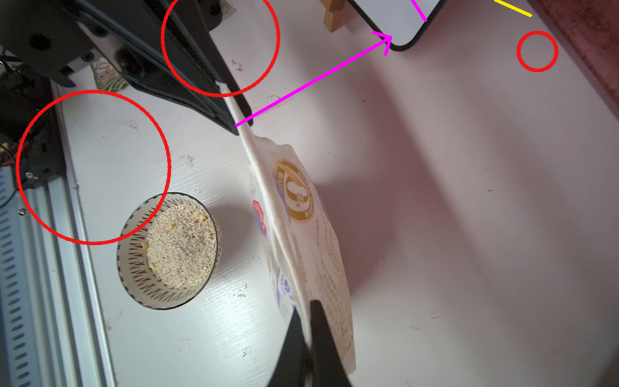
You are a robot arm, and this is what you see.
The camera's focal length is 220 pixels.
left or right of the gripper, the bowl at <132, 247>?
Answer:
left
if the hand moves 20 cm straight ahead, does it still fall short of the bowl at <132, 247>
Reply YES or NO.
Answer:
NO
